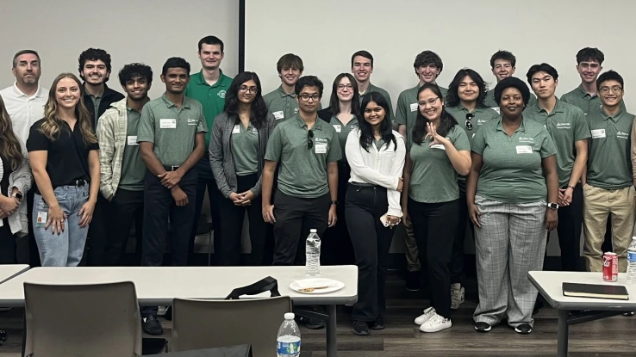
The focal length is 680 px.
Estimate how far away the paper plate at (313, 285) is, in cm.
290.8
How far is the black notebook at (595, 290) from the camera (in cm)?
294.3
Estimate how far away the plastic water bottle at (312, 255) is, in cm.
314.6
